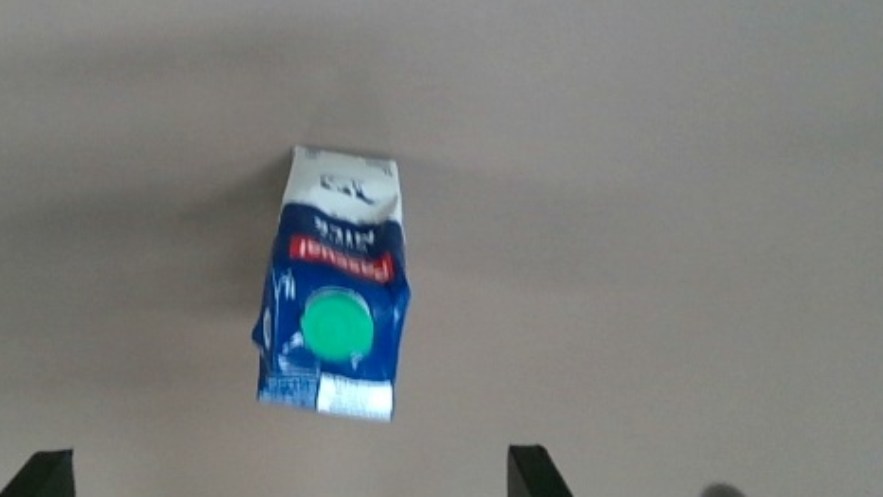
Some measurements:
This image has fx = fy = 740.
Input: For this frame, decide whether the end effector is aligned with the milk to within 1.6 inches.
Output: Yep.
Input: By how much should the gripper move forward to bring its tips level with the milk? I need it in inches.
Output: 7.4
